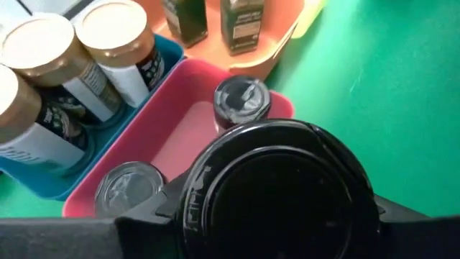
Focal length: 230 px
toward the dark cap at pixel (241,93), the camera-relative depth direction for the pink tray at pixel (169,132): closer
direction to move the blue tray at pixel (52,187) to reach the pink tray at pixel (169,132), left or right: right
As the camera sees it, getting the blue tray at pixel (52,187) to the orange tray at pixel (254,63) takes a move of 18.6 centimetres to the right, 11.5 centimetres up and 1.0 centimetres forward.
Horizontal move in the image needed to bring the dark cap at pixel (241,93) to the pink tray at pixel (169,132): left.
Looking at the image, the dark cap at pixel (241,93) is positioned relative to the pink tray at pixel (169,132) in this vertical direction: up.
